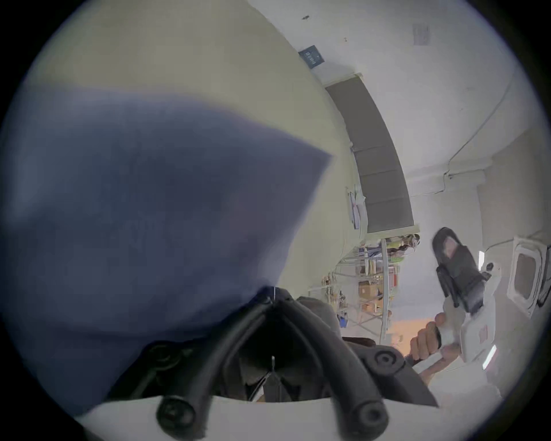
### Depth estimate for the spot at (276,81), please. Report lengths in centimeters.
22.5 centimeters.

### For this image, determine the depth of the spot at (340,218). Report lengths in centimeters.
43.2 centimeters.

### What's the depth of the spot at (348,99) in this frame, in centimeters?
85.3 centimeters.

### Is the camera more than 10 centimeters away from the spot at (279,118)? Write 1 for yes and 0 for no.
1

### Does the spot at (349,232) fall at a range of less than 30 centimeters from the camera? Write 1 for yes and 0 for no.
0

